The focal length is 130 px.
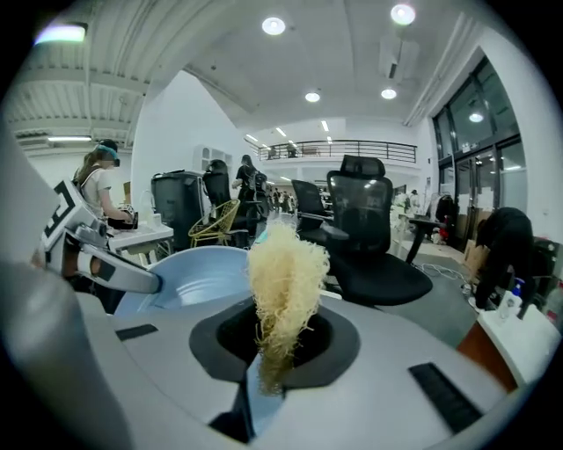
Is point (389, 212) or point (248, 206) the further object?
point (248, 206)

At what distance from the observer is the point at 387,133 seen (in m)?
3.733

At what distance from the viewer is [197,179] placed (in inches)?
57.10

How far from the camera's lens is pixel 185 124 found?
186.0 cm

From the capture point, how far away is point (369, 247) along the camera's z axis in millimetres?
812

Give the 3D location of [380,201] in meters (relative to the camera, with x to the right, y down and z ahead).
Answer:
(0.714, -0.156, 0.811)

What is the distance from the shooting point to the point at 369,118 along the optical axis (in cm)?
384.0

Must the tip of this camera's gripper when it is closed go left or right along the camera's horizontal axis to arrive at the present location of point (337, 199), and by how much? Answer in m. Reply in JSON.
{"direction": "right", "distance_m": 0.399}

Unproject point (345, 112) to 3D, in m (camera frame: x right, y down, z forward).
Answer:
(2.620, -4.494, 4.106)

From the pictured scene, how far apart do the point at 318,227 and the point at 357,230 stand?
70.4cm

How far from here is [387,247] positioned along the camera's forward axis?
0.797m

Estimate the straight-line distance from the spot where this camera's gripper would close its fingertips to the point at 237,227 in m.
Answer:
1.464

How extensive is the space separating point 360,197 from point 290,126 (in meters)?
6.286

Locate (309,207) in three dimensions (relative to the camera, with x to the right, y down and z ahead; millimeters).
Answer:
(291, -157, 1309)

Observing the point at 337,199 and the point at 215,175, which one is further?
the point at 215,175

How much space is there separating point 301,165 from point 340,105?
3.019 metres

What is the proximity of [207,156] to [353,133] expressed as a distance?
5.418 m

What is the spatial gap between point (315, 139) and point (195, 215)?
585.0 cm

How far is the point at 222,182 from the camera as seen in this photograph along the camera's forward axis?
1.276m

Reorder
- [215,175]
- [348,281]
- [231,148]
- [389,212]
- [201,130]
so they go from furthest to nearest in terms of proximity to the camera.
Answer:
[231,148]
[201,130]
[215,175]
[389,212]
[348,281]

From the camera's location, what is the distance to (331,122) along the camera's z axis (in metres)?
4.621

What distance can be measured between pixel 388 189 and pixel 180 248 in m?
2.151

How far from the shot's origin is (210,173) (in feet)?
4.169

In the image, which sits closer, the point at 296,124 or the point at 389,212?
the point at 389,212

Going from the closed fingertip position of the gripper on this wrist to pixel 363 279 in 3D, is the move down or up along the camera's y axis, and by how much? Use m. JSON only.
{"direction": "down", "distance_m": 0.186}

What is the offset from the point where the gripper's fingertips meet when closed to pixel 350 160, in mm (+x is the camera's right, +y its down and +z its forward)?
(518, -512, 742)

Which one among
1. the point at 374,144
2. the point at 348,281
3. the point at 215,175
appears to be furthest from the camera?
the point at 374,144
